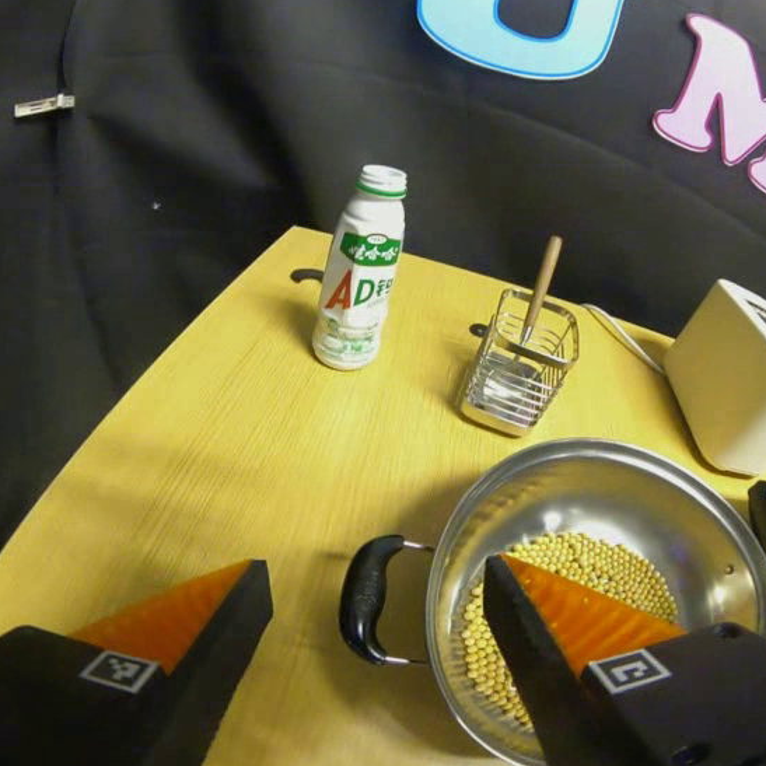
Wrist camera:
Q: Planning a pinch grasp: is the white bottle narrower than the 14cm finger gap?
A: Yes.
